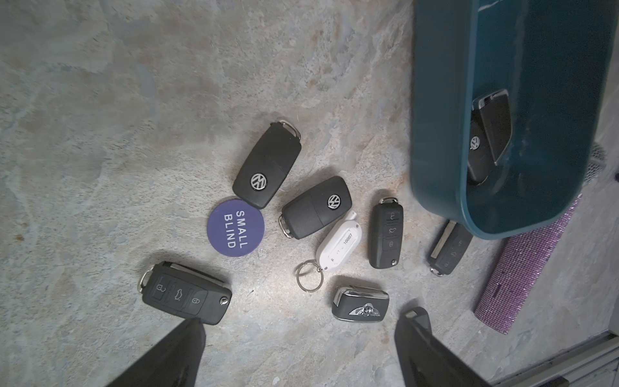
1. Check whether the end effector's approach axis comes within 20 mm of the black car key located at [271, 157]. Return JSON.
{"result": false}
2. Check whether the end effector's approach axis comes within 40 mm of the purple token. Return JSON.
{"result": false}
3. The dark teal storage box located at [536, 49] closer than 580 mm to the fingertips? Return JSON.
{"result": true}
